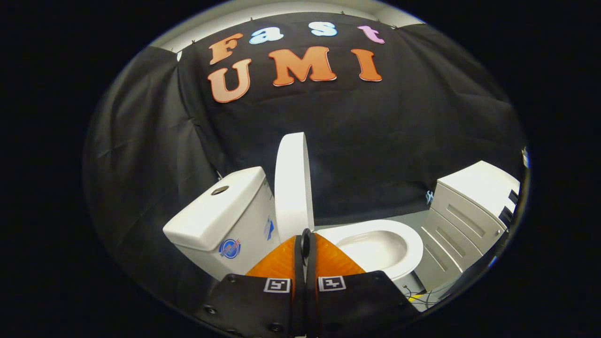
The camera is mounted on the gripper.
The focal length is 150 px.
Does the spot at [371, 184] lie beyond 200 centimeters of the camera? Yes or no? no
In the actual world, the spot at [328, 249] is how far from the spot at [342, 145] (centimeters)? Around 92.8 centimeters.
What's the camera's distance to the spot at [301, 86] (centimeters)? It's roughly 82.2 centimeters from the lens.
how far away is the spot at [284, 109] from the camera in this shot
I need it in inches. The depth is 35.1 inches.
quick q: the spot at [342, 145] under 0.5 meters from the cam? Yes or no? no
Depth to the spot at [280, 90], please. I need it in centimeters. It's roughly 83.8 centimeters from the lens.
